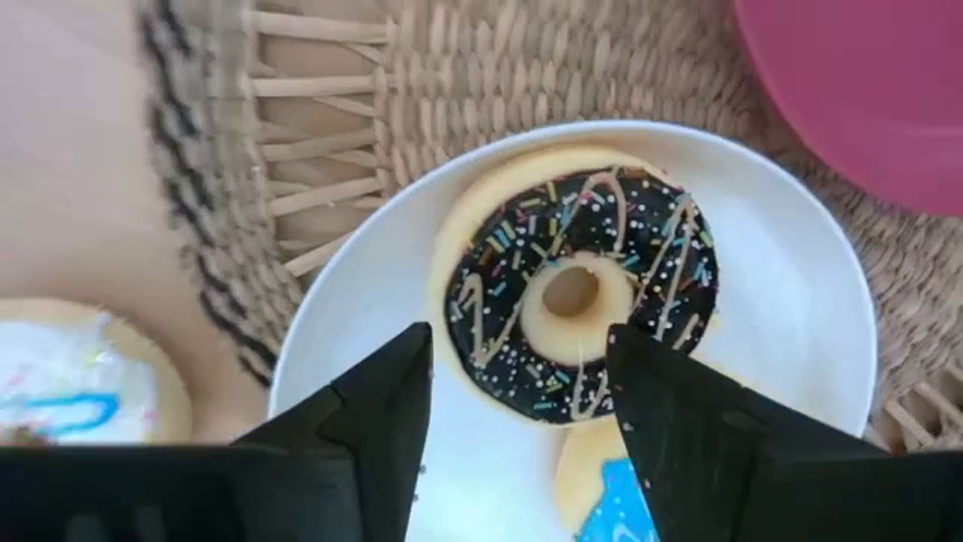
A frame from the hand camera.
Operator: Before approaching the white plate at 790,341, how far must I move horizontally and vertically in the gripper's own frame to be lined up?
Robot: Go 90 millimetres right and 21 millimetres down.
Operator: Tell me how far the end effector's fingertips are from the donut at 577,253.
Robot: 31 millimetres in a straight line.
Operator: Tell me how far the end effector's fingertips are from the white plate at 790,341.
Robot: 102 millimetres in a straight line.
